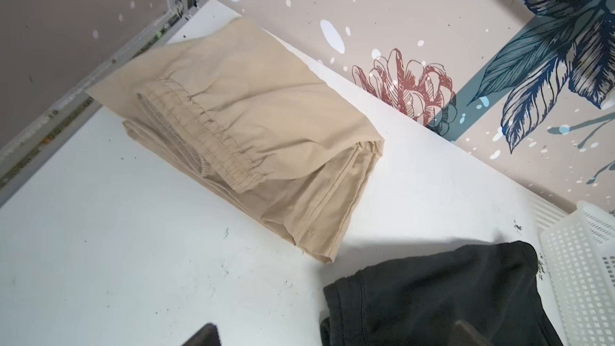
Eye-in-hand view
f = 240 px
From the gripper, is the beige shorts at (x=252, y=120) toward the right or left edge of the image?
left
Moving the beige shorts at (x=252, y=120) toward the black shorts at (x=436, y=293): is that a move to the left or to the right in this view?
right
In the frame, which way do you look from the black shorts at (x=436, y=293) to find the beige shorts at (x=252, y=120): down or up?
up
